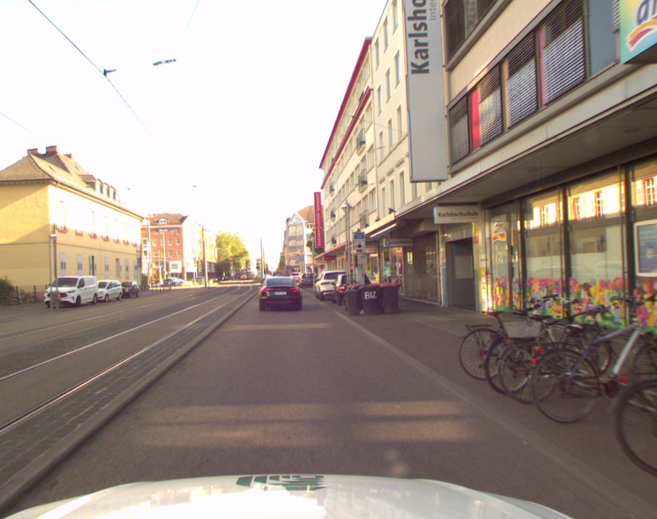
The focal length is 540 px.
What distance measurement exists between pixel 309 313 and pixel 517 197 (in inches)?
358

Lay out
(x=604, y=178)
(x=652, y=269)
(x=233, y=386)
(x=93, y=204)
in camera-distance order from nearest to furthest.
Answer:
(x=233, y=386), (x=652, y=269), (x=604, y=178), (x=93, y=204)

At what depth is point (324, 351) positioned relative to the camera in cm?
1041

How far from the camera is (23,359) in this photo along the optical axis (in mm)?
9387

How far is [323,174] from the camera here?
73.6 meters

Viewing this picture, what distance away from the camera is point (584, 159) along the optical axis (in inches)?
438

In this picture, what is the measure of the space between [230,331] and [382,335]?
4.21 m

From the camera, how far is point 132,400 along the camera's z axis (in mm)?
6292

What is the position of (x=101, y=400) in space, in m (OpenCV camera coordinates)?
(-2.71, 1.65, 6.05)

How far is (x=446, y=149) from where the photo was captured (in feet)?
65.5

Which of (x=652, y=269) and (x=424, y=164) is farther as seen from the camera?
(x=424, y=164)

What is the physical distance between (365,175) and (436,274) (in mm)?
19089

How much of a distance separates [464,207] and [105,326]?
11.6 meters

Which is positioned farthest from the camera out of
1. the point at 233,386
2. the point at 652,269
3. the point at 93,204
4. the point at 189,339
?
the point at 93,204

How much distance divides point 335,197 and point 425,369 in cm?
5077

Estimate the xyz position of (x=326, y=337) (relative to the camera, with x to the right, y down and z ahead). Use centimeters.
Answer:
(-12, 181, 1260)

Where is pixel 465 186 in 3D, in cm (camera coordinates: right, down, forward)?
(335, -179, 1396)

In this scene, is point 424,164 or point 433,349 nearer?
point 433,349

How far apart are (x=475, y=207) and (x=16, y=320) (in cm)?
1961

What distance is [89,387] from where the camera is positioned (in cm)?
672

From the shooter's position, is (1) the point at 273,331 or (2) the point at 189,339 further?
(1) the point at 273,331

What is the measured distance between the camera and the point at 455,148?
1927 cm

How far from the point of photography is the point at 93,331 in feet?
47.0
